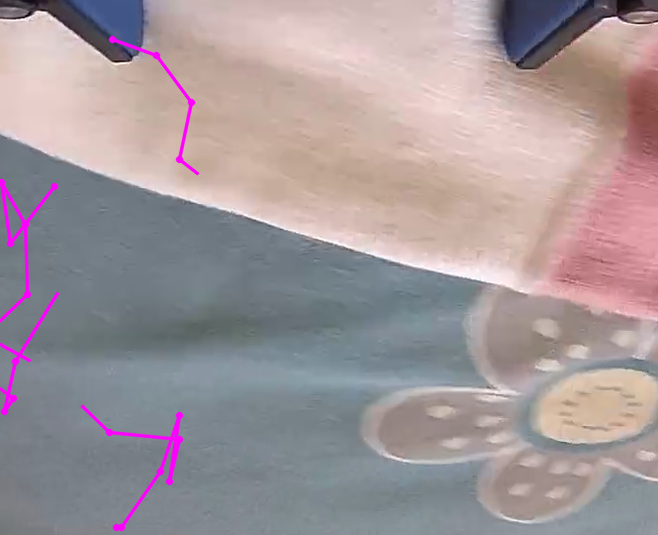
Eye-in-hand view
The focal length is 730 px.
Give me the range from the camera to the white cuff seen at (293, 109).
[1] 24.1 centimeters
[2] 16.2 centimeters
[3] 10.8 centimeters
[2]

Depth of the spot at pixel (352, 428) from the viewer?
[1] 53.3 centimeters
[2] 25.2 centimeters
[2]

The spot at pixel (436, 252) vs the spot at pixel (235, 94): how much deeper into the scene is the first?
2.8 centimeters.

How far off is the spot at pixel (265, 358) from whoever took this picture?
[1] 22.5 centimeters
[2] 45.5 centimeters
[1]

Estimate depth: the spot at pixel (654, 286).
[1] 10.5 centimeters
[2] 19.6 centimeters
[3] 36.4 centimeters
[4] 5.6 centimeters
[2]

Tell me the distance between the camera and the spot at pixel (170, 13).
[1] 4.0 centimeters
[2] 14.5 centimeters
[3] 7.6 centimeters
[2]

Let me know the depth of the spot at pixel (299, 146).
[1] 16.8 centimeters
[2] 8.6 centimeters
[1]

